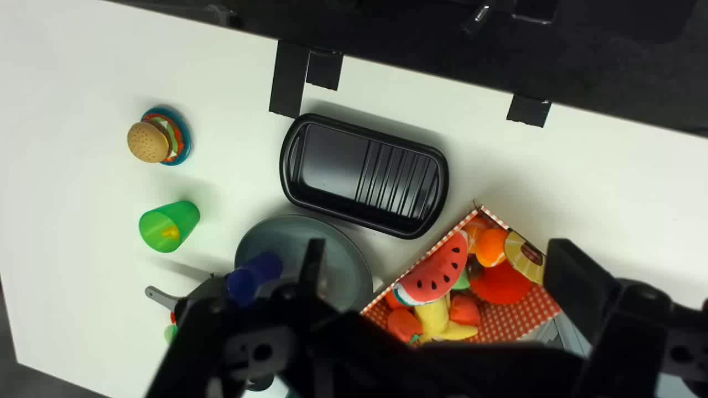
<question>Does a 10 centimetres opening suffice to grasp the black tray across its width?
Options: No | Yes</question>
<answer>No</answer>
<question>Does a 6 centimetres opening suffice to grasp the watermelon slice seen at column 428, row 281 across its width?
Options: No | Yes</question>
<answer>Yes</answer>
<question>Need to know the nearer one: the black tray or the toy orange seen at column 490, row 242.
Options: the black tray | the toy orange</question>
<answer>the toy orange</answer>
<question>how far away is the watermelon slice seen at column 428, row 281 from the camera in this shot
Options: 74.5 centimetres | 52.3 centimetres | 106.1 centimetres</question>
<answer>52.3 centimetres</answer>
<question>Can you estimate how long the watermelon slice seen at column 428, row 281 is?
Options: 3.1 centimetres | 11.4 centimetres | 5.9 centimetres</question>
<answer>11.4 centimetres</answer>
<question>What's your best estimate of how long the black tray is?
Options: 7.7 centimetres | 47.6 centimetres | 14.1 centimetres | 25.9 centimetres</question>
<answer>25.9 centimetres</answer>
